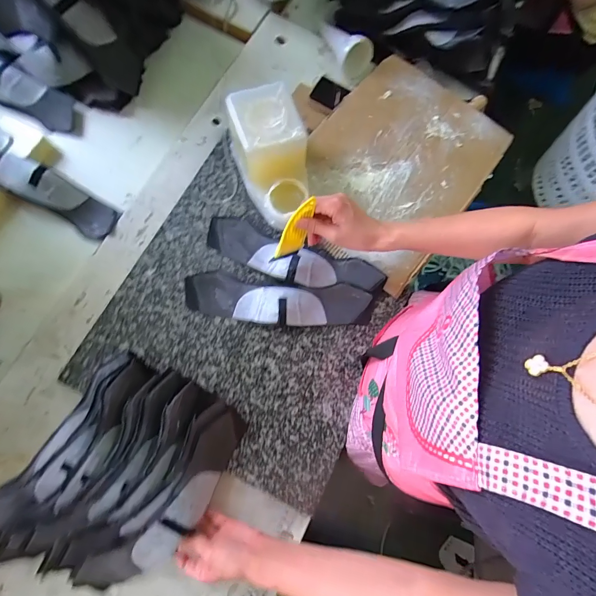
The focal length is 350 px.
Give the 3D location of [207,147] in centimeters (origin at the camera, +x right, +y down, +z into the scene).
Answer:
(-17.5, -29.2, 66.9)

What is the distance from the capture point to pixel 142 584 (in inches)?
19.54

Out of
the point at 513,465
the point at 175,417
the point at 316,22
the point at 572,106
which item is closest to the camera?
the point at 513,465

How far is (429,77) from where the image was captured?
728 millimetres

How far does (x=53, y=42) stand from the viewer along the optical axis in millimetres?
626

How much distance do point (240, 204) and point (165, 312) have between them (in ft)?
0.774

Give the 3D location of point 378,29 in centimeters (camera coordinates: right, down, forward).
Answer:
(17.1, -57.2, 73.5)

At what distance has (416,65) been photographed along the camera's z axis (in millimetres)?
729

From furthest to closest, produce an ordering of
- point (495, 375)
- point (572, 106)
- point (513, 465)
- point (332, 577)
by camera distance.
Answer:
point (572, 106)
point (332, 577)
point (495, 375)
point (513, 465)

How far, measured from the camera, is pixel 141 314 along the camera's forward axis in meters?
0.573

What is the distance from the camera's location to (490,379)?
0.840ft

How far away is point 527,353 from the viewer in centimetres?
24.7

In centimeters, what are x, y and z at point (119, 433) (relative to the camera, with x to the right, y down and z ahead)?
(-25.3, 19.2, 49.0)

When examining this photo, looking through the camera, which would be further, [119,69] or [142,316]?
[119,69]

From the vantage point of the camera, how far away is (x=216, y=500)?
20.44 inches

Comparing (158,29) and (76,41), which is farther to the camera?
(158,29)

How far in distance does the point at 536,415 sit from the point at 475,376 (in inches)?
1.71

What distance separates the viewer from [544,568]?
19.6 cm

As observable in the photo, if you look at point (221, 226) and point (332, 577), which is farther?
point (221, 226)

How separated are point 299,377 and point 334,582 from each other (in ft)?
0.873

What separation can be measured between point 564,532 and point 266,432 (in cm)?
42.1

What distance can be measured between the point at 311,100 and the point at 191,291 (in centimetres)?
46.1

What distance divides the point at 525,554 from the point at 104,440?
0.492 metres
